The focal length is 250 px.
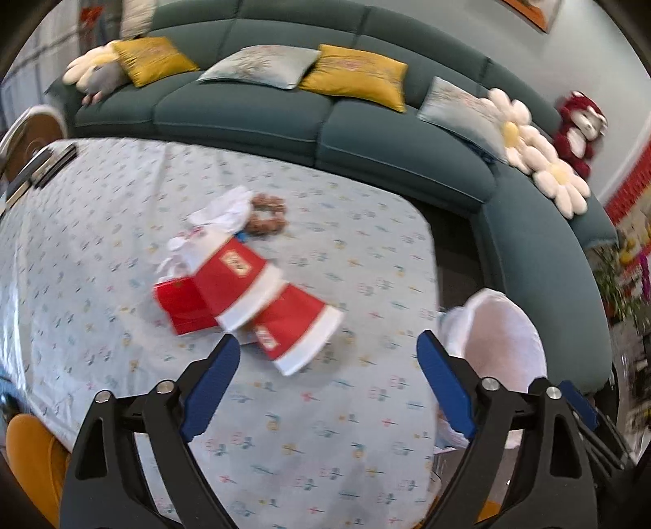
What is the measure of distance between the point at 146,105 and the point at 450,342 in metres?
1.260

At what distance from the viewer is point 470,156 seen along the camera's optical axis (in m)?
0.816

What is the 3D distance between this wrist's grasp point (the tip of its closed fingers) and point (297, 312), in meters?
0.126

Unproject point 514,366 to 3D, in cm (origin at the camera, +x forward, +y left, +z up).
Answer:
(35.8, -36.9, -19.9)

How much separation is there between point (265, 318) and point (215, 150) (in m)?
0.394

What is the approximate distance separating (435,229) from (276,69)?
1.016 meters

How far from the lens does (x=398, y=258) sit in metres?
0.381

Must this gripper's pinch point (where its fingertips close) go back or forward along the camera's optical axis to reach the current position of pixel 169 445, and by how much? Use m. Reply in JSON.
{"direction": "back", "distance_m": 0.086}

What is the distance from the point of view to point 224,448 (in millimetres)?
191

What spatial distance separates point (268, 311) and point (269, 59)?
102.7cm

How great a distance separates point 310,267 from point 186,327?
17.9 centimetres

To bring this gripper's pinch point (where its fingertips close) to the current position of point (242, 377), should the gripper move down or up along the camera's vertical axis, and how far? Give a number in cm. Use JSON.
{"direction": "down", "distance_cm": 8.7}

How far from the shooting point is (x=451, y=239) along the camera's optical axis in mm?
1124

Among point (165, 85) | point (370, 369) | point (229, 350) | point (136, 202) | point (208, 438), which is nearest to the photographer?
point (229, 350)

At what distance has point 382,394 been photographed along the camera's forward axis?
0.260m

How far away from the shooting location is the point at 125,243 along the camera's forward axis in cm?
28.9

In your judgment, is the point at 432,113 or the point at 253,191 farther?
the point at 432,113

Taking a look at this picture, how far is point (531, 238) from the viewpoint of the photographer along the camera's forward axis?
627 millimetres

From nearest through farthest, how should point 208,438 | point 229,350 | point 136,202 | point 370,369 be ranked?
point 229,350, point 208,438, point 370,369, point 136,202

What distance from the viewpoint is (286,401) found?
0.237 metres

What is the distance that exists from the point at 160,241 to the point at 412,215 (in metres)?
0.435

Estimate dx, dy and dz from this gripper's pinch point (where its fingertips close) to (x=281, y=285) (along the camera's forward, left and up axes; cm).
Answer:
(12.7, 4.6, 1.3)

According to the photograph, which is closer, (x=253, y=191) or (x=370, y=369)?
(x=370, y=369)

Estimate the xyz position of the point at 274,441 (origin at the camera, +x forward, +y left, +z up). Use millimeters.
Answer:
(209, 54, -183)

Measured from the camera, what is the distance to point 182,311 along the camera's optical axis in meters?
0.239

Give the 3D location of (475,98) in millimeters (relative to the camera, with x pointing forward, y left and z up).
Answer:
(854, -722, 805)

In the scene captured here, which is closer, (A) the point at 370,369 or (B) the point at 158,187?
(A) the point at 370,369
